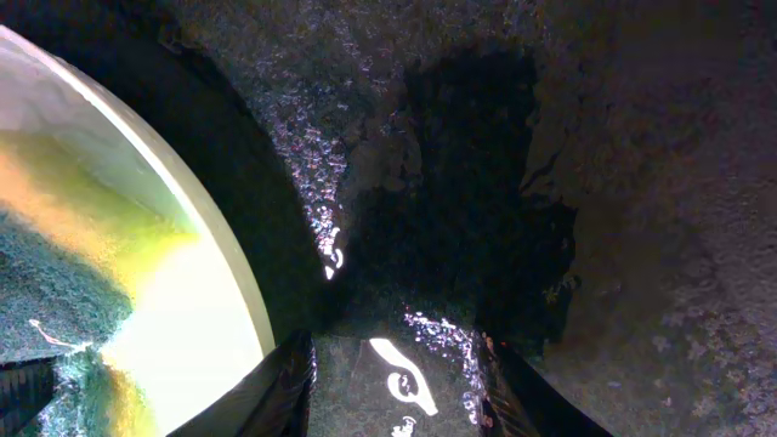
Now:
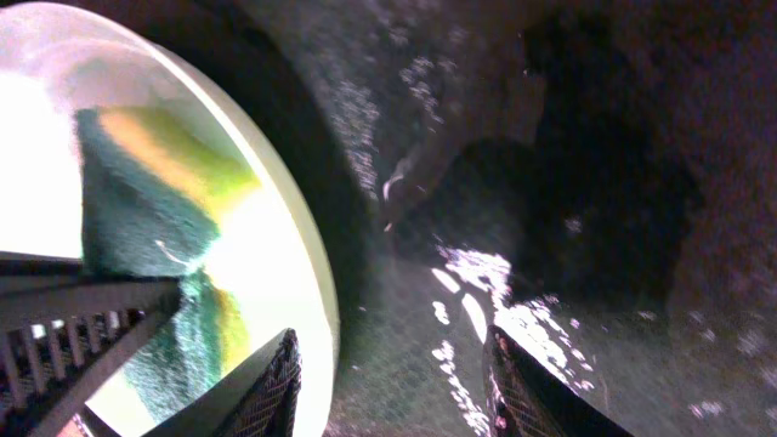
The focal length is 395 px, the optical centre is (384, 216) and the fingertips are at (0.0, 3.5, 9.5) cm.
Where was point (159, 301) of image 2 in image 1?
[20, 391]
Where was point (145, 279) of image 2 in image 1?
[3, 367]
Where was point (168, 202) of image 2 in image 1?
[57, 270]
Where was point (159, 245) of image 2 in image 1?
[33, 326]
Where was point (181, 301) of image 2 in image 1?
[55, 389]
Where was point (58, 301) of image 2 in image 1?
out of view
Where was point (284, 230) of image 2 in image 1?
[221, 296]
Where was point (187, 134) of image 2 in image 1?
[87, 171]
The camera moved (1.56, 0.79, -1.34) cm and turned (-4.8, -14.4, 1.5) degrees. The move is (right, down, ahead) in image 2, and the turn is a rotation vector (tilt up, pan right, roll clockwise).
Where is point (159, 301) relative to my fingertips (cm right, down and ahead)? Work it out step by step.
In image 1: (20, 391)
Lens distortion: small
Corrected for the turn = (20, 391) rotated by (4.8, 14.4, -1.5) degrees = (182, 335)
Parallax in y = 335 - 301 = 34 px
Pixels from centre = 335 - 216 = 119 px
Depth = (focal length × move down - pixels from centre × move ahead) / parallax = (395 × 0.79 - 119 × (-1.34)) / 34 = (312.05 - (-159.46)) / 34 = 471.51 / 34 = 13.9 cm
Right of the camera = (x - centre x) × depth / focal length = (159 - 384) × 13.9 / 395 = -7.9 cm
Down from the camera = (y - centre y) × depth / focal length = (301 - 216) × 13.9 / 395 = 3.0 cm
From the fingertips = (right, down, depth) - fingertips = (-7.9, 3.0, 13.9) - (0.0, 3.5, 9.5) = (-7.9, -0.5, 4.4) cm
Is that point where the fingertips would close? no
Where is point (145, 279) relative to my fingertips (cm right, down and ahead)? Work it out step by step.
In image 1: (3, 367)
Lens distortion: small
Corrected for the turn = (3, 367) rotated by (4.8, 14.4, -1.5) degrees = (169, 315)
Parallax in y = 315 - 279 = 36 px
Pixels from centre = 315 - 216 = 99 px
Depth = (focal length × move down - pixels from centre × move ahead) / parallax = (395 × 0.79 - 99 × (-1.34)) / 36 = (312.05 - (-132.66)) / 36 = 444.71 / 36 = 12.4 cm
Right of the camera = (x - centre x) × depth / focal length = (145 - 384) × 12.4 / 395 = -7.5 cm
Down from the camera = (y - centre y) × depth / focal length = (279 - 216) × 12.4 / 395 = 2.0 cm
From the fingertips = (right, down, depth) - fingertips = (-7.5, 2.0, 12.4) - (0.0, 3.5, 9.5) = (-7.5, -1.5, 2.9) cm
Is that point where the fingertips would close? no
